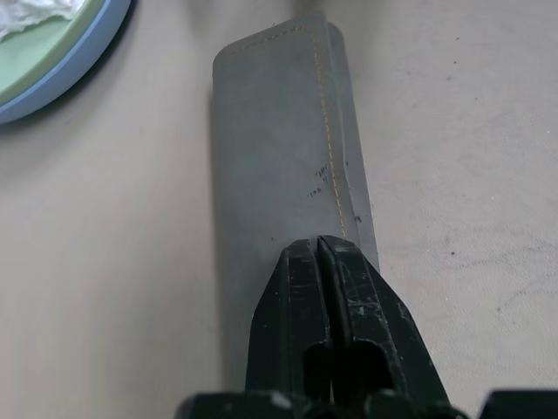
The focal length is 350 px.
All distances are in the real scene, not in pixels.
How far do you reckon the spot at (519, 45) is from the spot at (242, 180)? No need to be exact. 11 centimeters
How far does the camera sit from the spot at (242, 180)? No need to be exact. 12 centimeters
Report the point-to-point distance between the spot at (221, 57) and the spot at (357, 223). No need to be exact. 8 centimeters
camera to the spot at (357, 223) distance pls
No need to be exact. 10 centimeters
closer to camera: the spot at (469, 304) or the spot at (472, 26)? the spot at (469, 304)
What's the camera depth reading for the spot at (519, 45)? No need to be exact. 12 centimeters
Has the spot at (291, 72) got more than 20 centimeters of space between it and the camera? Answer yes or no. no
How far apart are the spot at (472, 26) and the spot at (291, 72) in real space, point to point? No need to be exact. 7 centimeters
